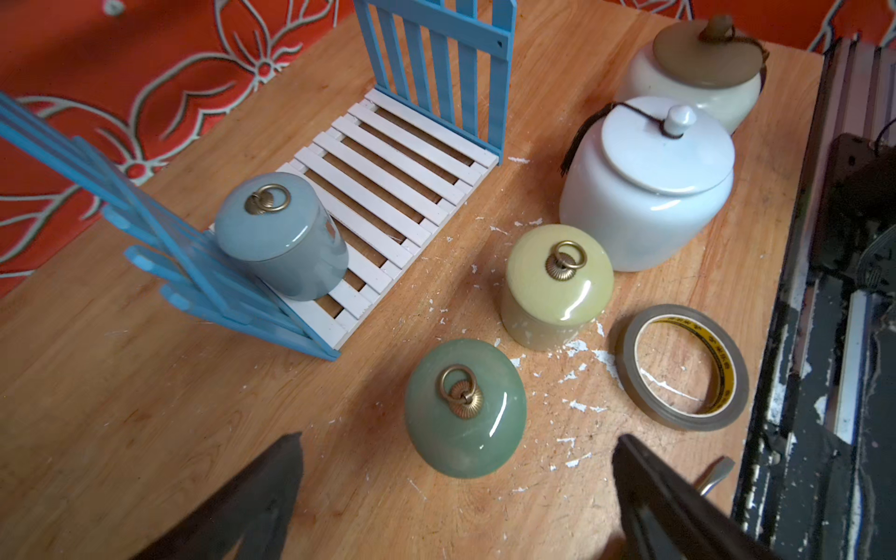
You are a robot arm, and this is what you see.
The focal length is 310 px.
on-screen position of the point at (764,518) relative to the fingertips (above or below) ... Below.
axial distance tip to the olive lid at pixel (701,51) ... 29.6 cm.
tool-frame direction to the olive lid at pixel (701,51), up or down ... Up.
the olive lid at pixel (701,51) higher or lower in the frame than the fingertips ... Higher.
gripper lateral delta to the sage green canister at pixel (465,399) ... 0.7 cm to the right.
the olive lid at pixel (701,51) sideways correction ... 23.9 cm to the right.
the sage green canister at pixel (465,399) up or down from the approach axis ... Down.
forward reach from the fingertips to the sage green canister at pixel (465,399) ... 7.5 cm.
